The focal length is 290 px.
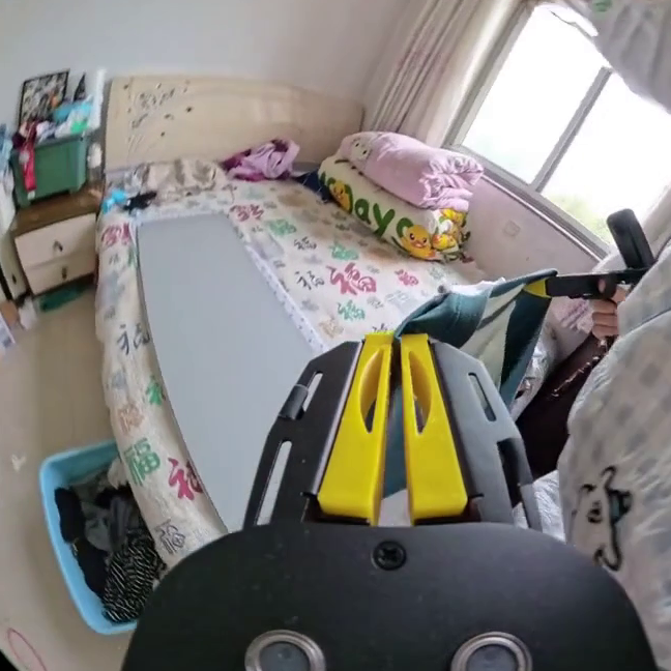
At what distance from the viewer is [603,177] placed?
3.169ft

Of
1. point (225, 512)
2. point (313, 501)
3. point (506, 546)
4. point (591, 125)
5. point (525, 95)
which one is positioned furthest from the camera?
point (525, 95)

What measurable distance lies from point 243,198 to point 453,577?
165.6cm

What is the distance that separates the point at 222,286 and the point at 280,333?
0.907 ft

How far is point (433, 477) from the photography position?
0.063 m

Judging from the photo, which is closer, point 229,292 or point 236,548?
point 236,548

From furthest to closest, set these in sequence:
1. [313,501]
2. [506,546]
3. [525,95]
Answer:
[525,95]
[313,501]
[506,546]

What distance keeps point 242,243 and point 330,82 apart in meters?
1.535

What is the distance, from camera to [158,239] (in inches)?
40.27

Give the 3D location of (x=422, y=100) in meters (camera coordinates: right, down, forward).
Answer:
(0.475, -1.486, 1.411)

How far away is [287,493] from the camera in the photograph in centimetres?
6.6

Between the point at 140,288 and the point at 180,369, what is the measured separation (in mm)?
379

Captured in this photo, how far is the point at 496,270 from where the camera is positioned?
1511 millimetres

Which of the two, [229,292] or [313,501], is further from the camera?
[229,292]

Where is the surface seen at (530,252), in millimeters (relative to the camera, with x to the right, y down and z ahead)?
(1056, -466, 1308)

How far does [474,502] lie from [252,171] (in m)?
1.905

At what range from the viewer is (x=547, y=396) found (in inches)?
38.34

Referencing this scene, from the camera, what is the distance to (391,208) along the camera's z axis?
4.295ft

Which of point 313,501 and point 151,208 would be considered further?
point 151,208

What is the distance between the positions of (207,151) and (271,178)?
1.452ft

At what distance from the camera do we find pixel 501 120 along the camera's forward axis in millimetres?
1329

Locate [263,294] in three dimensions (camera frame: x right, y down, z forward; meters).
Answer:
(-0.242, -0.133, 0.959)

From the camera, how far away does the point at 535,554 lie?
1.48 inches
